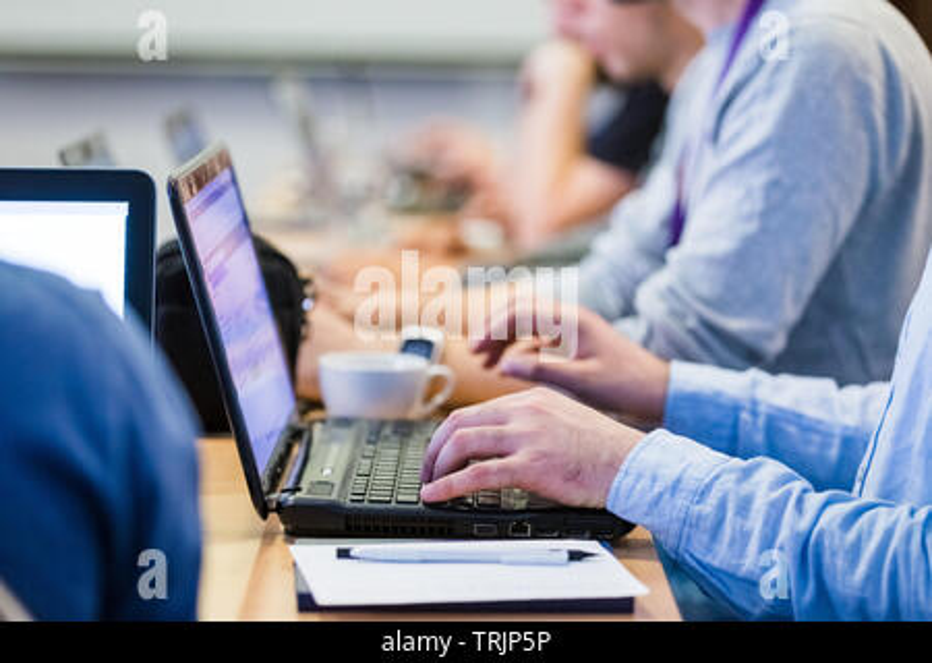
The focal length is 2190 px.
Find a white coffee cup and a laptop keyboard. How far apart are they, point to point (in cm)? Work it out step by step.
White coffee cup: pixel (382, 384), depth ≈ 194.7 cm
Laptop keyboard: pixel (404, 473), depth ≈ 170.2 cm
Difference in the image plane ≈ 6.9 cm
Depth difference = 194.7 - 170.2 = 24.5 cm
Distance = √(difference in the image plane² + depth difference²) = √(6.9² + 24.5²) = 25.5 cm
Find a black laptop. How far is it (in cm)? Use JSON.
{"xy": [334, 448], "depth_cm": 180.2}
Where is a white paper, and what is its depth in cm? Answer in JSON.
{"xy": [460, 577], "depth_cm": 151.0}
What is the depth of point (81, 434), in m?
1.18
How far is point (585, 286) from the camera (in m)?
2.55
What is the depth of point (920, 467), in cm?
160.1
